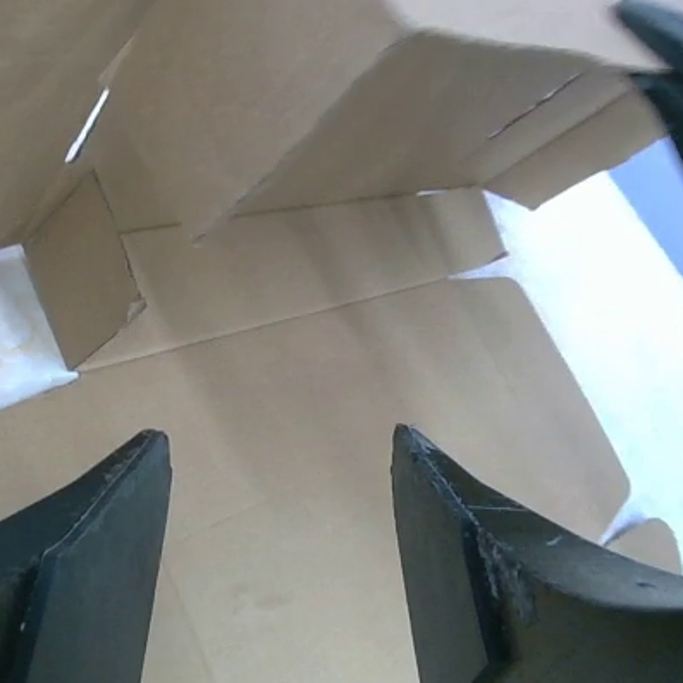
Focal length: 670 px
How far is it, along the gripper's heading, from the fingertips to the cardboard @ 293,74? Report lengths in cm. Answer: 4.9 cm
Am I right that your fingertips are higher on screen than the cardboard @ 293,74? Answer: no
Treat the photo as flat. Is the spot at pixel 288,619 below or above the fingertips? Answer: below
